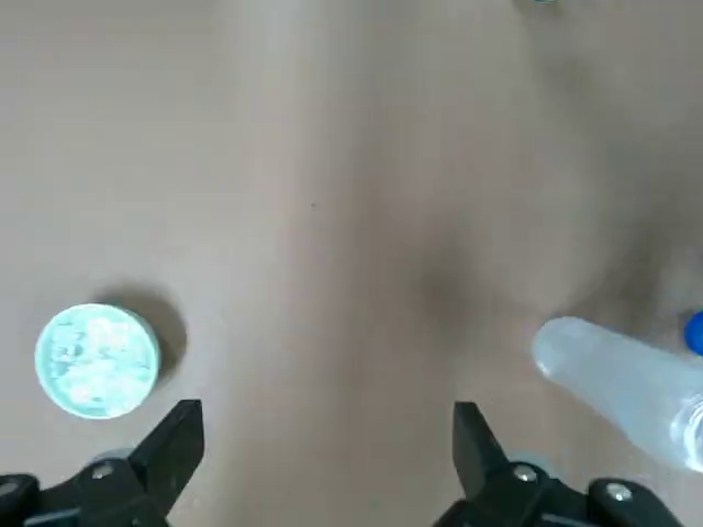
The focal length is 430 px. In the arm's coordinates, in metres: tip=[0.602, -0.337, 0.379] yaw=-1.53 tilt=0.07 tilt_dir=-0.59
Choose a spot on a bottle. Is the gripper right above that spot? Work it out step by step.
Bottle: at (645, 389)
Spot straight below the gripper: (338, 289)
Gap right in the image ~ 0.259 m
Gap up in the image ~ -0.063 m
Image right, in the arm's axes = (cos(yaw), sin(yaw)) = (cos(-1.53), sin(-1.53)) = (0.041, -0.999)
Image up, in the arm's axes = (-sin(yaw), cos(yaw)) = (0.999, 0.041)
Move = gap right * image right + gap up * image up = 0.259 * (0.041, -0.999) + (-0.063) * (0.999, 0.041) = (-0.052, -0.261) m
Goal = tip + move = (0.602, -0.337) + (-0.052, -0.261) = (0.550, -0.598) m
Length of the move = sqrt((-0.052)**2 + (-0.261)**2) = 0.266 m
Lined up (within 0.02 m)? 0.266 >= 0.02, so no
